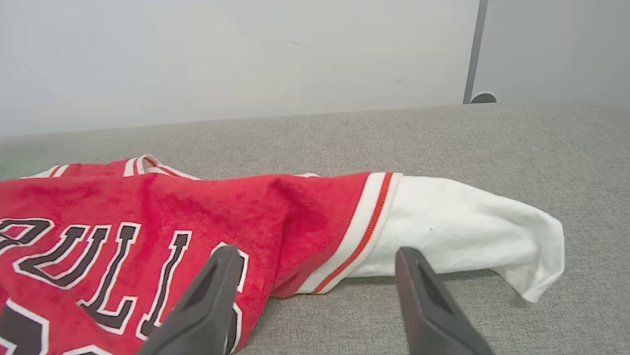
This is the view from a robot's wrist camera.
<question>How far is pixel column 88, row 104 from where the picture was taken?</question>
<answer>634 millimetres</answer>
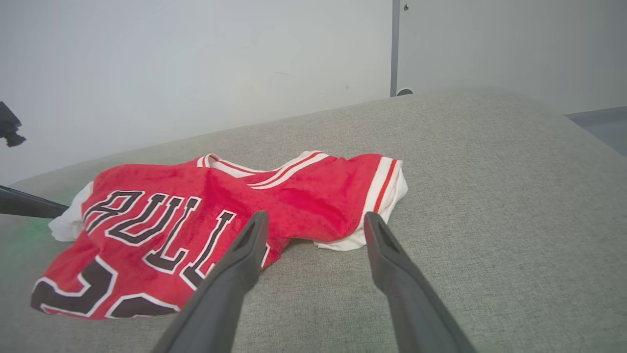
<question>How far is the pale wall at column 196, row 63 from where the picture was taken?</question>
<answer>518 millimetres</answer>
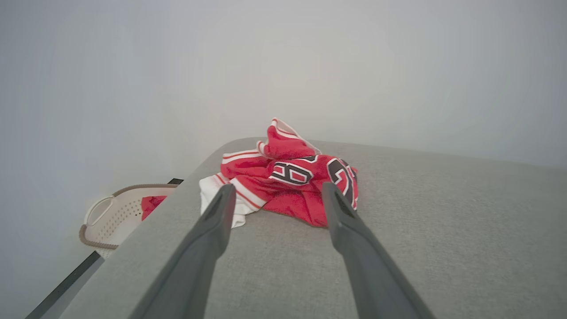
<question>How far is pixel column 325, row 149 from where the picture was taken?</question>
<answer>457 millimetres</answer>
